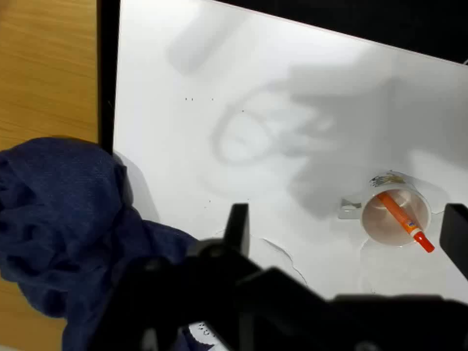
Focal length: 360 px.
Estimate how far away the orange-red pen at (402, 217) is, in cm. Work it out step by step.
Actual size ≈ 10.4 cm
Endpoints: (380, 193), (432, 251)
Size in pixels = √((432 − 380)² + (251 − 193)²) = 78 px
Depth = focal length × actual size / size in pixels = 360 × 10.4 / 78 = 48.0 cm
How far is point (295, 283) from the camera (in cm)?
9.2
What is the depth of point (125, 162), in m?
0.619
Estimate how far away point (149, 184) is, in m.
0.630
